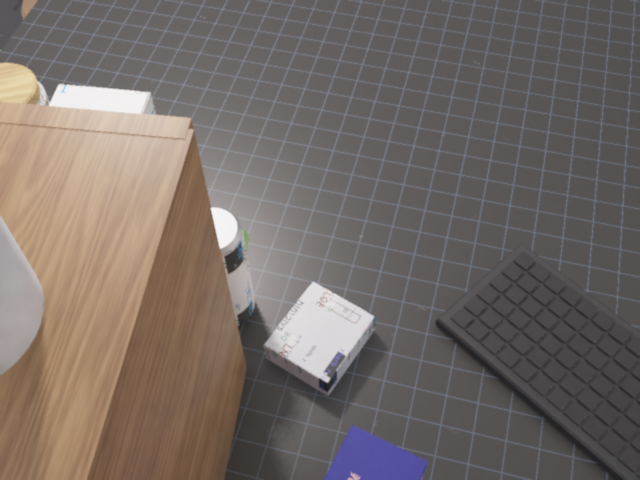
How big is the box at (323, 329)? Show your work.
Physical size ~ 8.6 cm
Opposite edges: (293, 374), (344, 300)
Apparent size = sqrt((344 - 293)**2 + (374 - 300)**2) = 90 px
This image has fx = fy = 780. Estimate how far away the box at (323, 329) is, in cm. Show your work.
Distance from the camera = focal length * physical size / apparent size = 780 * 8.6 / 90 = 74.5 cm
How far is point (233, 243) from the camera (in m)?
0.659
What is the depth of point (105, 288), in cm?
40.2
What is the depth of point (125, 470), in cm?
39.9
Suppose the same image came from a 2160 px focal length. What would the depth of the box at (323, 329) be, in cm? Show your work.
Distance from the camera = focal length * physical size / apparent size = 2160 * 8.6 / 90 = 206.4 cm
